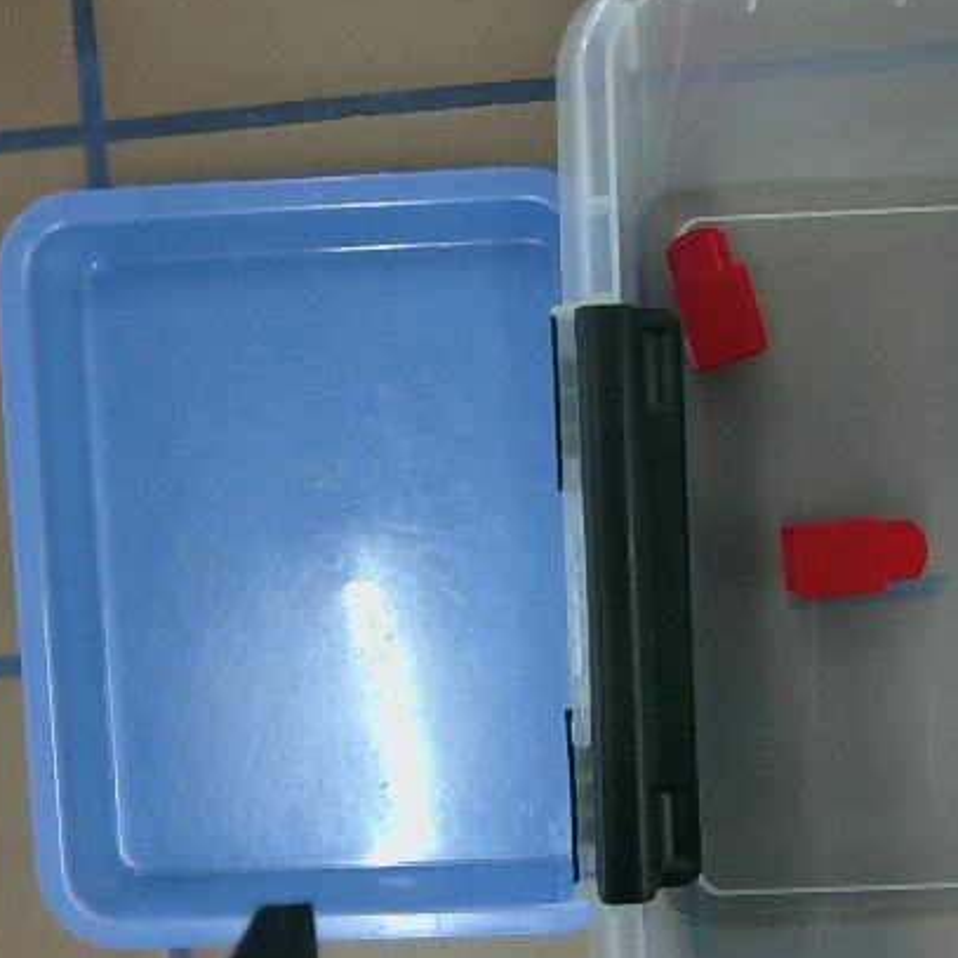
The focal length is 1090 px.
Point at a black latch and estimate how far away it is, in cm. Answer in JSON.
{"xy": [643, 799], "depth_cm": 32.6}
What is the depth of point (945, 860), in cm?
49.6
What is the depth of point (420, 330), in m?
0.493
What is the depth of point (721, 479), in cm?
49.0
